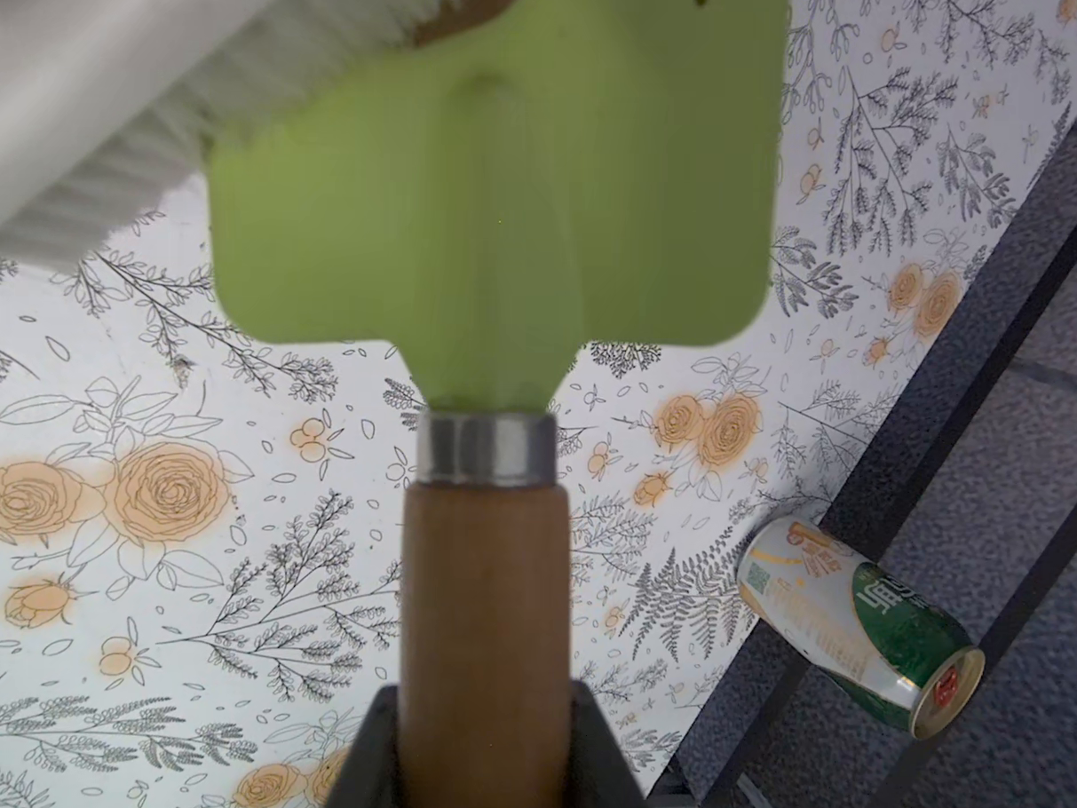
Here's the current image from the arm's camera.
Q: What is the Euclidean distance between the wooden handle at 483,690 and the can at 898,653, in mm?
A: 332
Q: What's the z-distance of the wooden handle from the camera, in mm?
A: 64
Q: What's the z-distance of the light-green hand trowel from the camera, in mm?
A: 77
Q: Quick check: the can wider than 46mm?
A: yes
